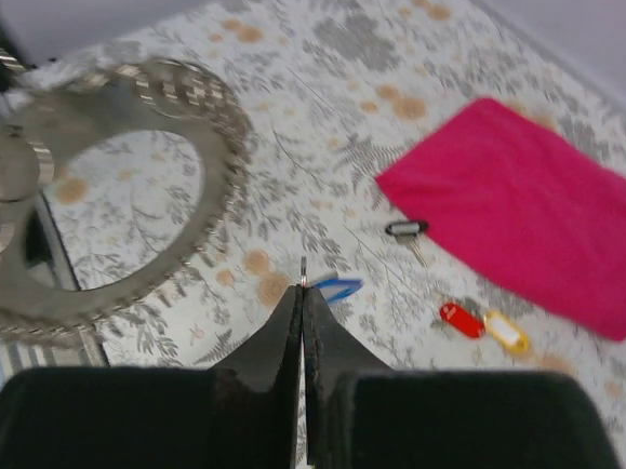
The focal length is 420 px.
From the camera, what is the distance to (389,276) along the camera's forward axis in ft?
1.503

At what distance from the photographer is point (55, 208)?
0.505 m

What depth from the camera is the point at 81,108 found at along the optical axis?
129 mm

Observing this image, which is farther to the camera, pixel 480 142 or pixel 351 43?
pixel 351 43

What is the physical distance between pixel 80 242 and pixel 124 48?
1.116 feet

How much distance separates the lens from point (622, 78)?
579 mm

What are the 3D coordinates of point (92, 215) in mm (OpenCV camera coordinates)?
(-263, -23, 499)

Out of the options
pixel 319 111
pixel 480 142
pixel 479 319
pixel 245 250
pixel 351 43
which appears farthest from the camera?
pixel 351 43

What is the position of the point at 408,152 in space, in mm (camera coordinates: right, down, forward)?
(117, -101, 527)

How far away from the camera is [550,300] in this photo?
1.392ft

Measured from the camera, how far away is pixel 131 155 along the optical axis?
543mm

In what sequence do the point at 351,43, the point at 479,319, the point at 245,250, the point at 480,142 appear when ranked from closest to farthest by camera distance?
the point at 479,319 < the point at 245,250 < the point at 480,142 < the point at 351,43

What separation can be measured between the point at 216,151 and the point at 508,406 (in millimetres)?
156

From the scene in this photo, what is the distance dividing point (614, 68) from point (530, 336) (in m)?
0.414

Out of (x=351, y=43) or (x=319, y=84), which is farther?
(x=351, y=43)

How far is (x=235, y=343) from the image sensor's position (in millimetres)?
424

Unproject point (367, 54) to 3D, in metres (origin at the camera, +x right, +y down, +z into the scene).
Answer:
(0.080, -0.267, 0.632)

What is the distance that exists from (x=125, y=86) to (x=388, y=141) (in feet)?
1.474

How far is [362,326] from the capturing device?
1.414 ft

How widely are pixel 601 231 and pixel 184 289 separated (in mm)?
451

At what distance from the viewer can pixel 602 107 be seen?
0.578 meters
